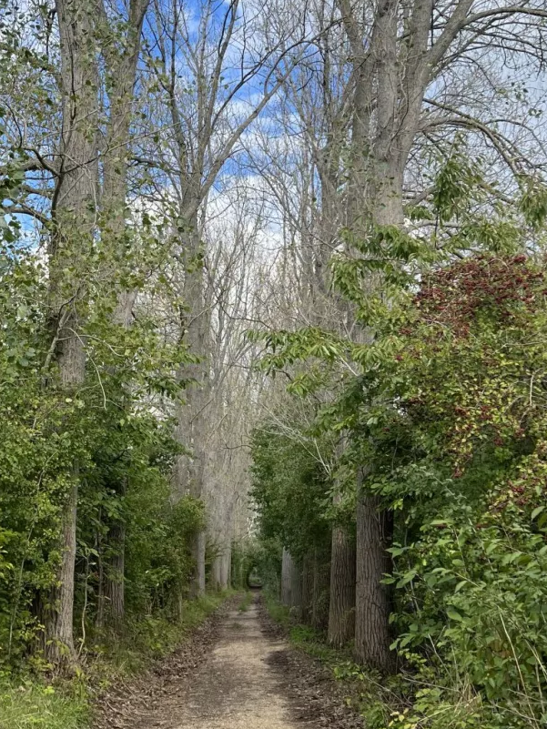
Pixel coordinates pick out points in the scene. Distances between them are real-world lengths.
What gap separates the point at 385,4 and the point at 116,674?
8.88m

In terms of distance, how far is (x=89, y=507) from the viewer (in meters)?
10.4

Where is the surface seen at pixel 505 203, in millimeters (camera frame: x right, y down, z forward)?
(2317, -1637, 9307)

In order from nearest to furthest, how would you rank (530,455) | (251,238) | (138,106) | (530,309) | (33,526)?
(530,455) → (530,309) → (33,526) → (138,106) → (251,238)

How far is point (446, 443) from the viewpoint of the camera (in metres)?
7.19

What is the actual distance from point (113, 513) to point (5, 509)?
3042mm

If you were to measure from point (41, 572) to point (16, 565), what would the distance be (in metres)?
0.33

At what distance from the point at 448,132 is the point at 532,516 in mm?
9303

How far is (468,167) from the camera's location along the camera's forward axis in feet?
32.9

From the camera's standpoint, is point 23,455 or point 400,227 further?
point 400,227

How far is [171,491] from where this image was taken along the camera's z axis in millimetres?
19116

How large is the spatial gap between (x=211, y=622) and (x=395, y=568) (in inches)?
600

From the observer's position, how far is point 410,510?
27.7 feet

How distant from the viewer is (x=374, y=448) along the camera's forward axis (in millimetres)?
9181

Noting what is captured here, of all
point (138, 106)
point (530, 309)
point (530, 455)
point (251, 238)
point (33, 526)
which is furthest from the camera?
point (251, 238)

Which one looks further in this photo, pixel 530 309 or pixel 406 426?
pixel 406 426

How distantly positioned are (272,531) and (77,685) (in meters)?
16.7

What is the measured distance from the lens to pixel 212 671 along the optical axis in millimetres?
14460

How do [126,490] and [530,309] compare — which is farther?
[126,490]

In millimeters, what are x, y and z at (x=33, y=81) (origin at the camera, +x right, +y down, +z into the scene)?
(-2019, -2386, 7271)

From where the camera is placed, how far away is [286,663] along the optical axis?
15566mm

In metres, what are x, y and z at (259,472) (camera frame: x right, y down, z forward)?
(-0.38, 2.63, 22.80)

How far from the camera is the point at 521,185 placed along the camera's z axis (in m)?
9.99
